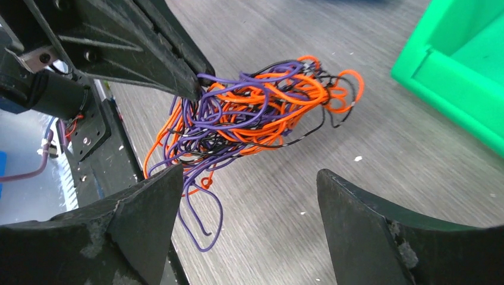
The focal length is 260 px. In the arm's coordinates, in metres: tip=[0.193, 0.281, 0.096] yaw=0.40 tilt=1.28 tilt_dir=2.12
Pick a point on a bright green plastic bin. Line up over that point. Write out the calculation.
Bright green plastic bin: at (449, 67)
Going straight down, the gripper lands at: (293, 194)
Offset right in the picture ≈ 0.116 m
Offset up in the picture ≈ 0.058 m
Picture right, in the arm's axes = (cos(yaw), sin(yaw)) = (cos(0.40), sin(0.40)) = (0.921, 0.389)
Picture up, in the arm's axes = (-sin(yaw), cos(yaw)) = (-0.389, 0.921)
Move = offset right * picture right + offset up * picture up = 0.116 * (0.921, 0.389) + 0.058 * (-0.389, 0.921) = (0.084, 0.099) m
Target = tip + move = (0.193, 0.281) + (0.084, 0.099) = (0.277, 0.380) m
Length of the move = sqrt(0.084^2 + 0.099^2) = 0.130 m
Already lined up (within 0.02 m)? 0.130 >= 0.02, so no
